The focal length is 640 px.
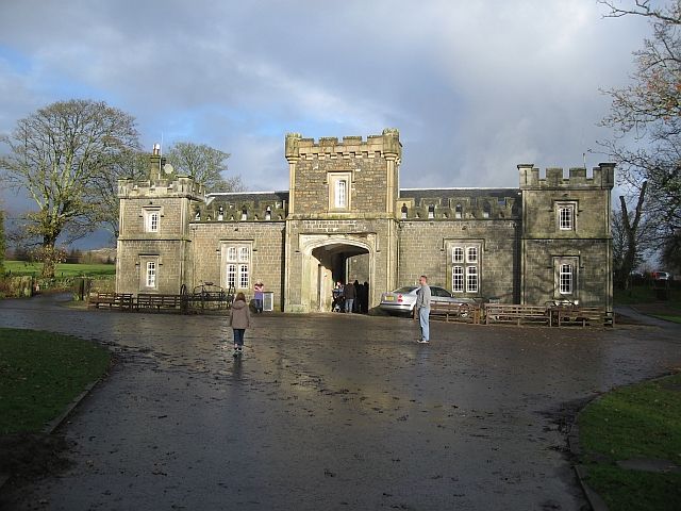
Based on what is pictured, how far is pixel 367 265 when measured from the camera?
36656 millimetres

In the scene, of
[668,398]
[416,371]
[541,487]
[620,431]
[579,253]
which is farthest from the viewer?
[579,253]

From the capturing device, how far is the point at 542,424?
841 cm

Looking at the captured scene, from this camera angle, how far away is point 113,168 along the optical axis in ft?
148

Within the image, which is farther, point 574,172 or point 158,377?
point 574,172

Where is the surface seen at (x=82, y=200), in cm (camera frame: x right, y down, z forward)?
(-1764, -375, 4403)

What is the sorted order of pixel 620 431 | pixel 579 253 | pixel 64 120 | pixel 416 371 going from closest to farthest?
1. pixel 620 431
2. pixel 416 371
3. pixel 579 253
4. pixel 64 120

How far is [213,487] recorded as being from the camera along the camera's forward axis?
18.8 feet

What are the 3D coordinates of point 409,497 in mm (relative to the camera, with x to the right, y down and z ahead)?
(593, 2091, 5562)

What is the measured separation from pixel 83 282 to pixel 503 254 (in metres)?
24.1

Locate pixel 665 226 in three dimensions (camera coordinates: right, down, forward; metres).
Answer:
(19.02, -1.71, 37.69)

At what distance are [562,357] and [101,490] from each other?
12017 mm

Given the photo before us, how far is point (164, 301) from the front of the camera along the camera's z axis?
30516 millimetres

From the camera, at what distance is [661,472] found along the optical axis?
6148mm

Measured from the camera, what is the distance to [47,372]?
34.8 ft

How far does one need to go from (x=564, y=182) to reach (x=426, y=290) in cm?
1473

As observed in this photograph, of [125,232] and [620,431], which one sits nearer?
[620,431]

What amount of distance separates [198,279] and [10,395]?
83.8 feet

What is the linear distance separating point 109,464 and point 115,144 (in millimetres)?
40526

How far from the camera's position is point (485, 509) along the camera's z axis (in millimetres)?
5355

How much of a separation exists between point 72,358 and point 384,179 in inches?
788

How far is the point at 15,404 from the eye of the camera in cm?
814

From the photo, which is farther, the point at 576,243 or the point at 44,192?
the point at 44,192
